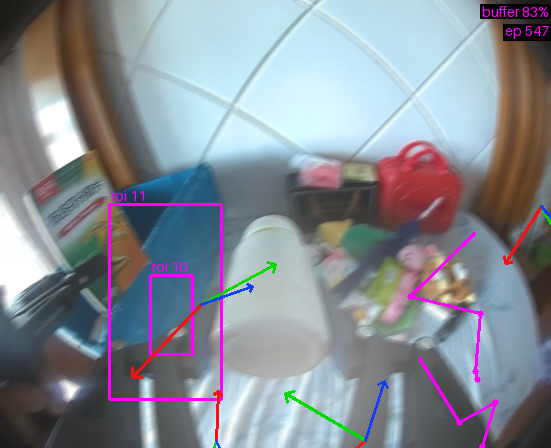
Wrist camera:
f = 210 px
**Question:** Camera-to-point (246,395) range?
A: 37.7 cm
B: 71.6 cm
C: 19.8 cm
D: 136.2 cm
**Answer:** A: 37.7 cm

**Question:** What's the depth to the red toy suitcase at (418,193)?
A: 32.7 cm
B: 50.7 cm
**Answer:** B: 50.7 cm

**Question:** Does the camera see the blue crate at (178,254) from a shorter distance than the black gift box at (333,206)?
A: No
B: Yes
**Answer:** B: Yes

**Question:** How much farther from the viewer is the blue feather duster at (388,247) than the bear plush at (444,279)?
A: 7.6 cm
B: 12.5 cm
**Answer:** B: 12.5 cm

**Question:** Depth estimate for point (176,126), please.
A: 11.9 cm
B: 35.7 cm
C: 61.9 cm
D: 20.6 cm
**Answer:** C: 61.9 cm

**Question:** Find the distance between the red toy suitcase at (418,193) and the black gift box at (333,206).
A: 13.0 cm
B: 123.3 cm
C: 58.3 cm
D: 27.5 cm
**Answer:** D: 27.5 cm

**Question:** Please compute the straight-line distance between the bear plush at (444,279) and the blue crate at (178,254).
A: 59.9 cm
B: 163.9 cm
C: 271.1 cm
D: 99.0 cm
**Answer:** A: 59.9 cm

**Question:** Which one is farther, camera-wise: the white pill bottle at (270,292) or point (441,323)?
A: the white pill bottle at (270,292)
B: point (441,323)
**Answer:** B: point (441,323)

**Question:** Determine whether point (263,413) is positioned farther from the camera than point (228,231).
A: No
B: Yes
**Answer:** A: No

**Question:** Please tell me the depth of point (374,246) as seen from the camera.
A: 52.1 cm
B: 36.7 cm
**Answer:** A: 52.1 cm

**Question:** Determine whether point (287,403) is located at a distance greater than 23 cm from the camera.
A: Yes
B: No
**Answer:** A: Yes

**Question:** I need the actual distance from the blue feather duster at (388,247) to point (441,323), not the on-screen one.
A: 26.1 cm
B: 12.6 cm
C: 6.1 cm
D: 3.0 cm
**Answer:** A: 26.1 cm

